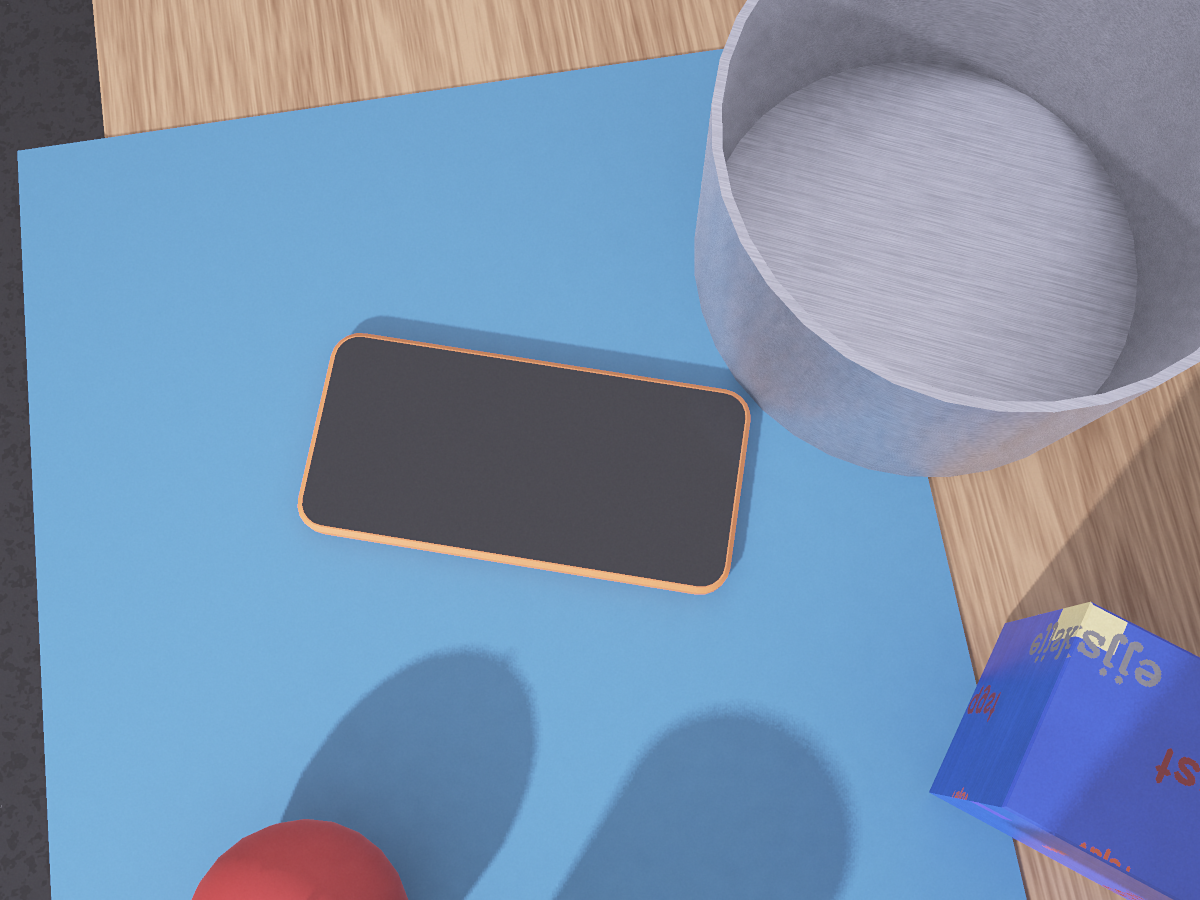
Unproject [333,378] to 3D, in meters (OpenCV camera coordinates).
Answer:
(-0.094, -0.025, 0.403)

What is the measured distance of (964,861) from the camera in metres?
0.372

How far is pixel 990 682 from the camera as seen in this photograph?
1.221ft

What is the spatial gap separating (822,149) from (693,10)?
79mm

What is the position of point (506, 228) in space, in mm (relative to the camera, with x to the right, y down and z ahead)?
(-35, -83, 425)

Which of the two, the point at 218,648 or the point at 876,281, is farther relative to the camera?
the point at 876,281

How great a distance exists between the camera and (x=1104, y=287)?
0.415 metres

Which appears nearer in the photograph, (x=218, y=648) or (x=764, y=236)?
(x=218, y=648)

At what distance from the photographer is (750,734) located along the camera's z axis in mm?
382

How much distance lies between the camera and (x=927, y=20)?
1.350 feet

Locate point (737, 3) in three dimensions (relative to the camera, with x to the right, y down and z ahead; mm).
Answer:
(54, -176, 449)

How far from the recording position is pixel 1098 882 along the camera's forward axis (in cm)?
36.5

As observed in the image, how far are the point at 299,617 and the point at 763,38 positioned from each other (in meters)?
0.248

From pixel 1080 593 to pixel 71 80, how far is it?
108.7 centimetres

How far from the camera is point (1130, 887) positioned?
0.329 m

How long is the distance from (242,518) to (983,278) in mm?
279

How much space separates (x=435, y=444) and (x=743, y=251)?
5.28 inches

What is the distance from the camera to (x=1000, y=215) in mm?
422

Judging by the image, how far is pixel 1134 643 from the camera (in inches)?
12.51

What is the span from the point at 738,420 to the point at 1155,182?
0.554ft
